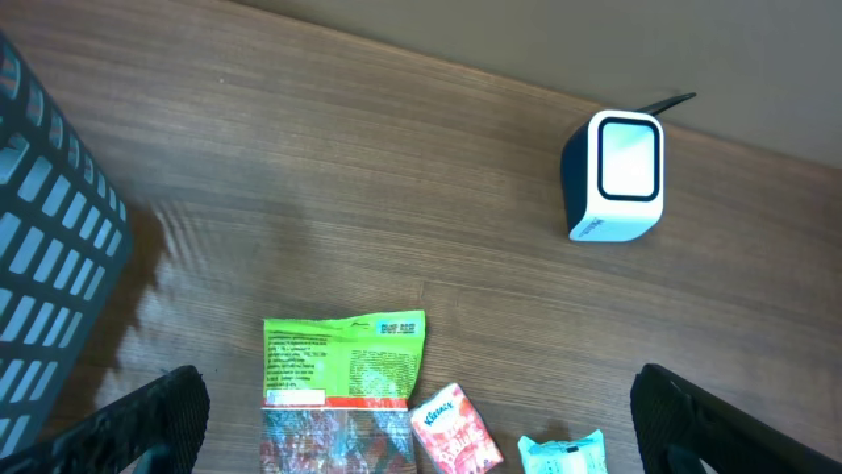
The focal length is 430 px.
Should the end effector go left or right so it's aligned with the white barcode scanner seen at [612, 156]? right
Horizontal alignment with the green snack bag seen at [344, 362] requires moving which way, left or right? left
How much does the wrist need to advance for the fingertips to be even with the white barcode scanner seen at [612, 156]? In inches, please. Round it. Leave out the unit. 14
